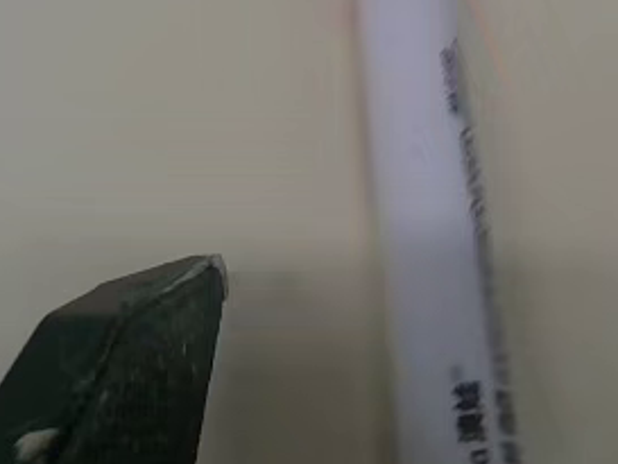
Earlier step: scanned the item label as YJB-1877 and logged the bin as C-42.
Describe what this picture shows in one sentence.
A blurry close-up shows a dark, angular gripper tip at the lower left and a long, pale bluish-white strip with dark printing on the right, against a plain beige surface.
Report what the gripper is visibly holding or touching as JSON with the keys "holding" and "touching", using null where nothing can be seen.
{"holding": null, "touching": null}
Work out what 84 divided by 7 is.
84 divided by 7 is 12.
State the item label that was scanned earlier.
YJB-1877
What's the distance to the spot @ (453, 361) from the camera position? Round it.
around 10 cm
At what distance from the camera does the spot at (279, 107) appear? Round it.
around 13 cm
